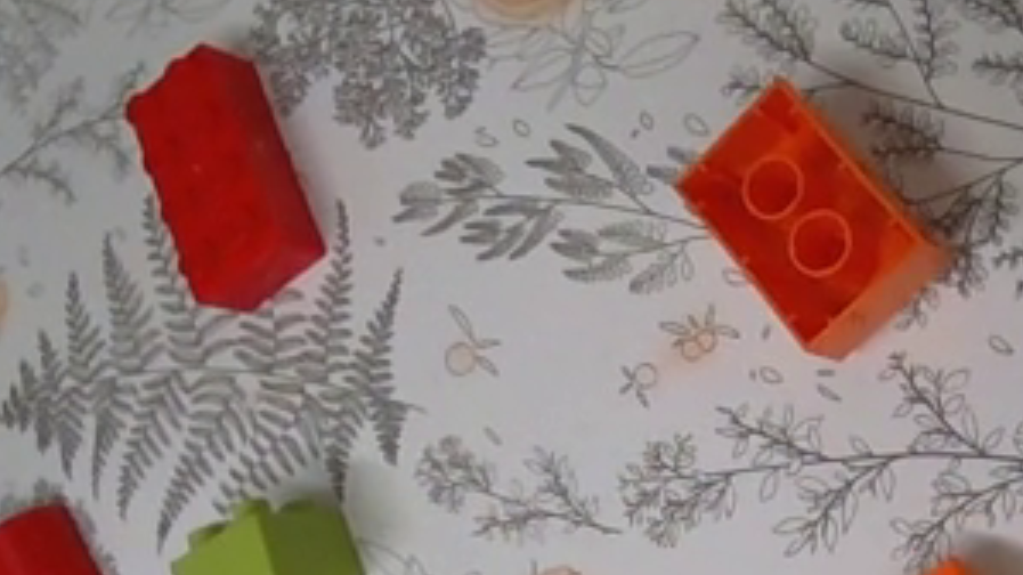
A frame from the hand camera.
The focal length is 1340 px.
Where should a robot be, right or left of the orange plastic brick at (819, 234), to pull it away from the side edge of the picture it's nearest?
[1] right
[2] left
2
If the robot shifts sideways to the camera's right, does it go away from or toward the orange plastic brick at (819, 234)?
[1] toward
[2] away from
1
